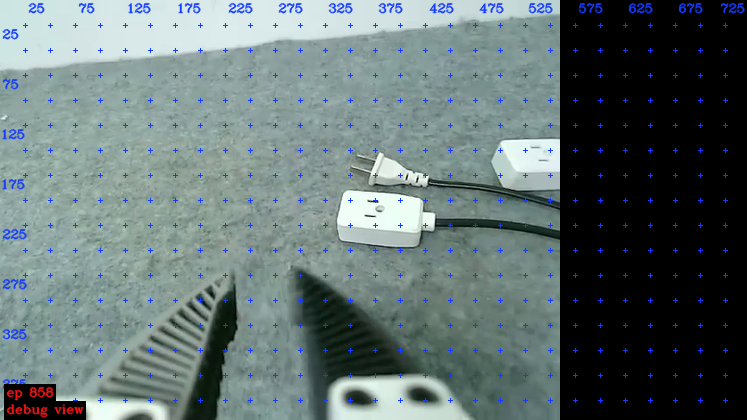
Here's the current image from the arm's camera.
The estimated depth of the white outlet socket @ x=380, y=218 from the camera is 244 mm.
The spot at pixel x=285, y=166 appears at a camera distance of 314 mm.
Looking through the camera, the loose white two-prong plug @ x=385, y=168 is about 282 mm away.
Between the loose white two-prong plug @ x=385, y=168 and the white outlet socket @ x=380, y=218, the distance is 53 mm.
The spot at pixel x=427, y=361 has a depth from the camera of 204 mm.
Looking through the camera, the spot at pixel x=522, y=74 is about 336 mm away.
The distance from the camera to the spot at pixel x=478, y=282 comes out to 226 mm.
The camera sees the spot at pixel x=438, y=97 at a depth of 337 mm.
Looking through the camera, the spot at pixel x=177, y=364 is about 86 mm away.
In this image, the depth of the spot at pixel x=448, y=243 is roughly 245 mm.
